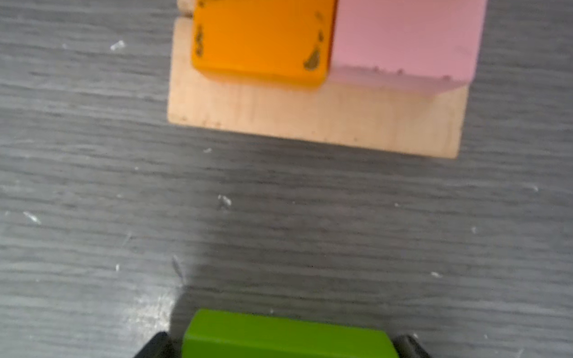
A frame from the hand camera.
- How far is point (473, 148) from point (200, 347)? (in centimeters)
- 9.5 cm
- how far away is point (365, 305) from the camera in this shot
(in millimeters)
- 97 mm
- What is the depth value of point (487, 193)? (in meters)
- 0.093 m
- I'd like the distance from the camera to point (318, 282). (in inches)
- 3.8 in
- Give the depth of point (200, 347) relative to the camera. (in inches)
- 3.3 in
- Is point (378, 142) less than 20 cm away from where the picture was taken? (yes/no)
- Yes
